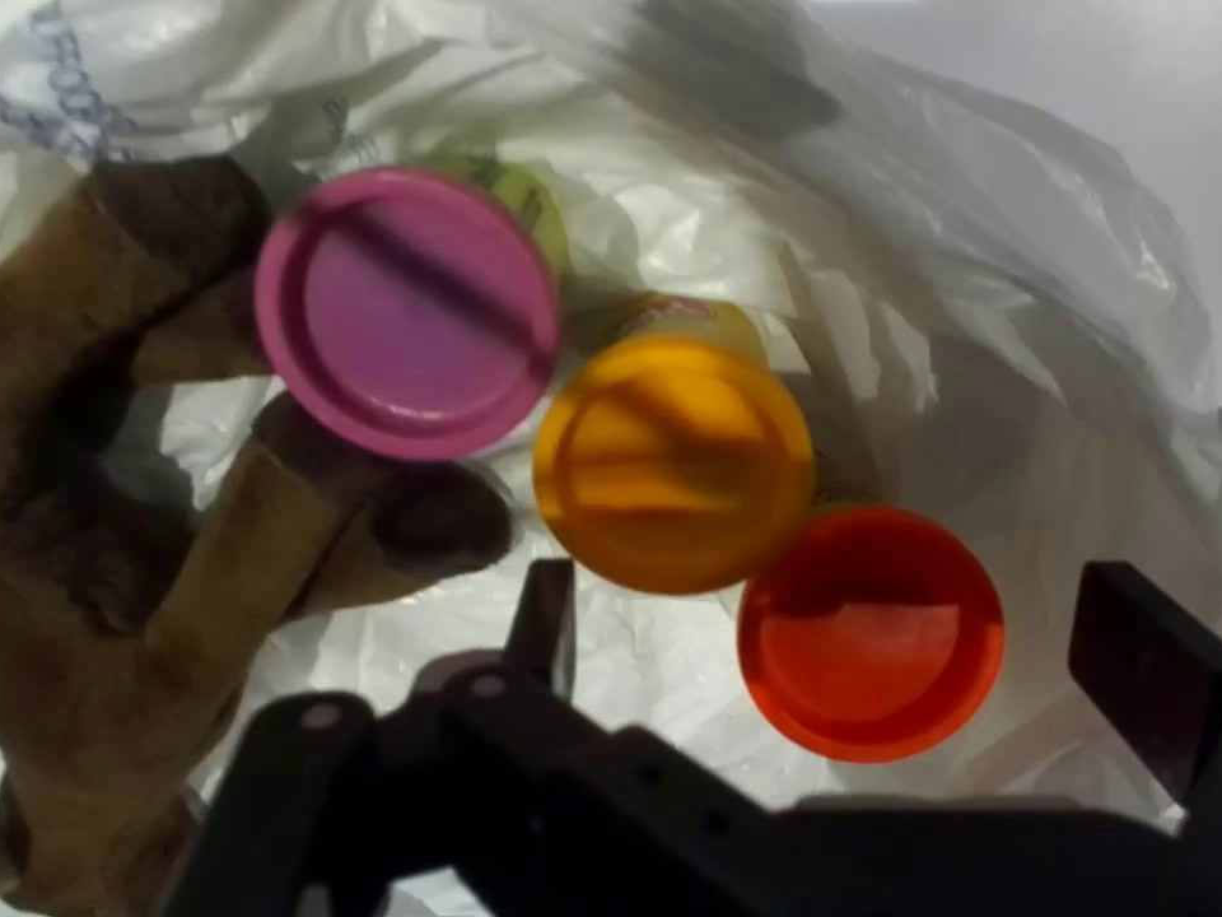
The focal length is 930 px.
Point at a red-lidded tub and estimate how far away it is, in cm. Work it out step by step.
Position in the image: (870, 636)
Edges: (776, 730), (965, 546)
Apparent span = √((965 - 776)² + (730 - 546)²) = 264 px
Real span ≈ 5.2 cm
Distance = focal length · real span / apparent span = 930 · 5.2 / 264 = 18.3 cm
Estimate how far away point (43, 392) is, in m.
0.179
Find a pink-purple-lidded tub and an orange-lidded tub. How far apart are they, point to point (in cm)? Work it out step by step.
Pink-purple-lidded tub: pixel (407, 312), depth ≈ 16.0 cm
Orange-lidded tub: pixel (674, 464), depth ≈ 17.0 cm
Difference in the image plane ≈ 5.3 cm
Depth difference = 17.0 - 16.0 = 1.0 cm
Straight-line distance = √(difference in the image plane² + depth difference²) = √(5.3² + 1.0²) = 5.4 cm
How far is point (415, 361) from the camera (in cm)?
16.4
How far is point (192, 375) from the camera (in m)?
0.203
